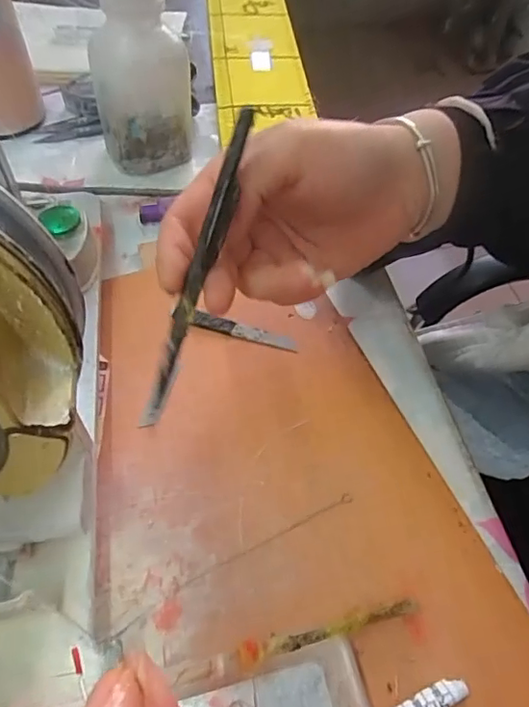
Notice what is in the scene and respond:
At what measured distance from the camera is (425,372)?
0.309 metres

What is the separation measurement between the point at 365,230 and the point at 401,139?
0.045 meters

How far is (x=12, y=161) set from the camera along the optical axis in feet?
1.358

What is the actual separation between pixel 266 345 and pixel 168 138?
18.9 centimetres

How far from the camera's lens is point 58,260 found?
0.461 feet

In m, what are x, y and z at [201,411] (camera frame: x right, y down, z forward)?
(-0.034, 0.031, 0.289)

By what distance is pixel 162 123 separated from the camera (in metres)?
0.389

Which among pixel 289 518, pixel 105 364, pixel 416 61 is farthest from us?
pixel 416 61

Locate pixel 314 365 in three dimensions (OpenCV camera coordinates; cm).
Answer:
(2.8, 0.7, 30.8)

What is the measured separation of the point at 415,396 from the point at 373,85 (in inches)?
80.19

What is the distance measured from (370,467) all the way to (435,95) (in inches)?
83.90

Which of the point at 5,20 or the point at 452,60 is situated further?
the point at 452,60

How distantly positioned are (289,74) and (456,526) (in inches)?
16.24

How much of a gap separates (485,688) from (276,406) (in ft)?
0.500

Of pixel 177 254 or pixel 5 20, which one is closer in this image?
pixel 177 254

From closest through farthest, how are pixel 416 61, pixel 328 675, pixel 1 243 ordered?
pixel 1 243 → pixel 328 675 → pixel 416 61

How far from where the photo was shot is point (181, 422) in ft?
0.935

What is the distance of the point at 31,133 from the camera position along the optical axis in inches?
17.29

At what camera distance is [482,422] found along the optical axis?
0.399 meters

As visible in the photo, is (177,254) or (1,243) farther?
(177,254)

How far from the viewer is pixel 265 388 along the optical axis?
0.982 feet

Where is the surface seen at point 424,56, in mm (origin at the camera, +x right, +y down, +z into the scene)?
(590, -1093, 2001)

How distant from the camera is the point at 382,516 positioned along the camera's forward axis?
25.8 cm
